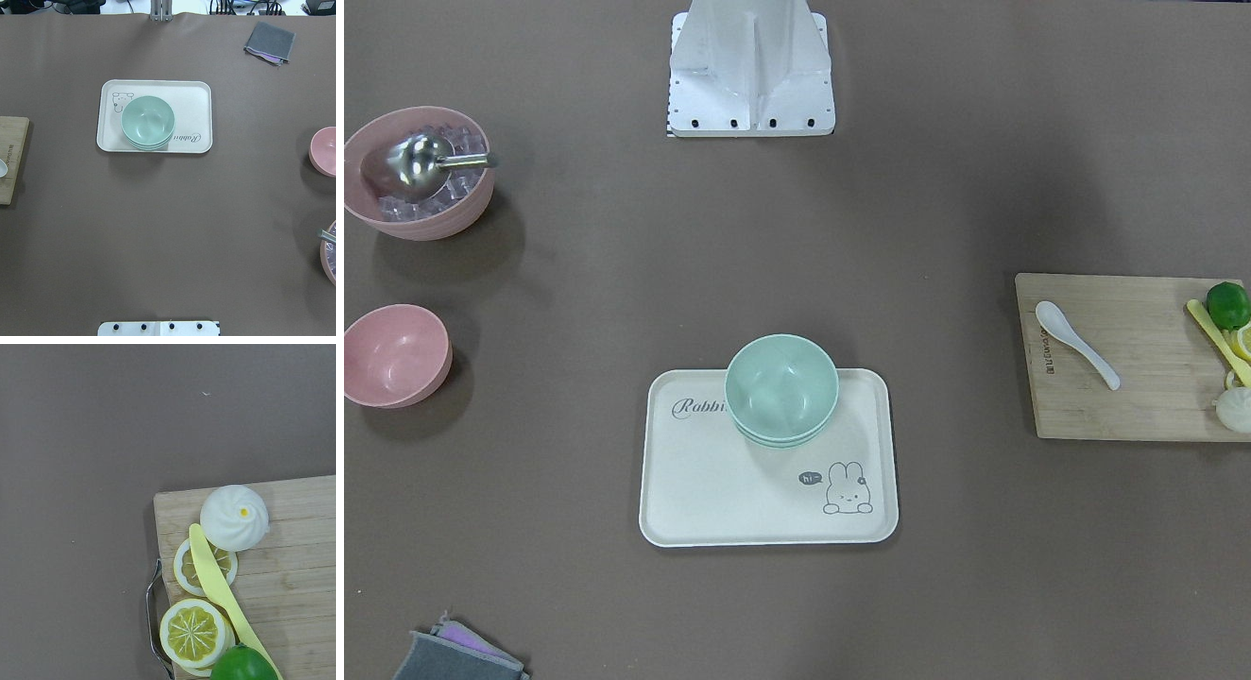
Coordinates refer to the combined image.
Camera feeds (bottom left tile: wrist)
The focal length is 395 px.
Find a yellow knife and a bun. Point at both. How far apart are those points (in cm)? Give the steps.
Yellow knife: pixel (219, 593), depth: about 35.5 cm
Bun: pixel (235, 517), depth: about 33.4 cm
Offset in the image plane: about 6.7 cm
Depth offset = 35.5 - 33.4 = 2.1 cm
Straight-line distance = sqrt(offset in the image plane^2 + depth offset^2) = sqrt(6.7^2 + 2.1^2) = 7.0 cm
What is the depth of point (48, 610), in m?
0.377
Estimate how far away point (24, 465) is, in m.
0.396
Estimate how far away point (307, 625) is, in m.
0.361
